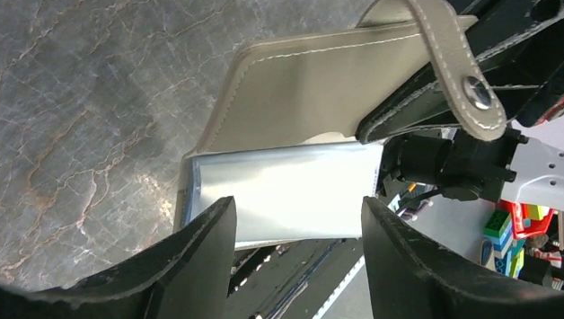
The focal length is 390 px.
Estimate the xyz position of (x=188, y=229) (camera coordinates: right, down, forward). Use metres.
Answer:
(-0.025, 0.019, 0.108)

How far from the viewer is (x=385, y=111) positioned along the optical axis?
0.512 feet

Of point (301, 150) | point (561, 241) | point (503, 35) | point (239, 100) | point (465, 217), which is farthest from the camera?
point (561, 241)

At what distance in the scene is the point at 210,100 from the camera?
0.333 m

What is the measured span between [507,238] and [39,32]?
86.1cm

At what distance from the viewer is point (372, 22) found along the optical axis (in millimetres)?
114

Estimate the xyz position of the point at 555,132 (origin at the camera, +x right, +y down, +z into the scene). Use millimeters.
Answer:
(496, -49, 672)

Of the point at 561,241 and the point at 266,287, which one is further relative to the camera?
the point at 561,241

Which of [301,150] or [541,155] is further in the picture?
[541,155]

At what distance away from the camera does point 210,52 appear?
0.326 m

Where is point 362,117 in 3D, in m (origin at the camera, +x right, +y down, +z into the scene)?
(0.033, -0.017, 0.159)

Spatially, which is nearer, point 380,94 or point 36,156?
point 380,94

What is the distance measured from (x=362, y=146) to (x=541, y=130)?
0.683 meters

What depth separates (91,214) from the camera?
283 millimetres

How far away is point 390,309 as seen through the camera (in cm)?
9.8

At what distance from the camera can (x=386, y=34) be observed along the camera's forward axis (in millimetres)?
117

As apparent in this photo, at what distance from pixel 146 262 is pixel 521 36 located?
0.140 meters

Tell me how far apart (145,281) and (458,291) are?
55 mm

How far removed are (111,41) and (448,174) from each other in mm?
367

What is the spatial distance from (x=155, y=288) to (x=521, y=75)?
0.553 feet

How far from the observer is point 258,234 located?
7.33 inches

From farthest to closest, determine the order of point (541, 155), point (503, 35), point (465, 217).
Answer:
point (465, 217), point (541, 155), point (503, 35)

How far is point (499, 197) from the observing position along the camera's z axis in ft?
1.384
